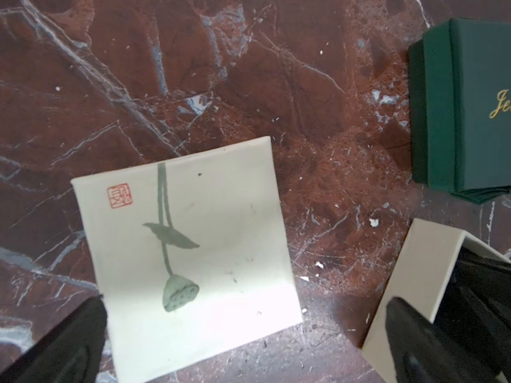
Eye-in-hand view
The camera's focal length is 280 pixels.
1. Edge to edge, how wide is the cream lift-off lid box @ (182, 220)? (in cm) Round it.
roughly 8 cm
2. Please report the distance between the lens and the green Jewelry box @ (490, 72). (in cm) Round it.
roughly 15 cm
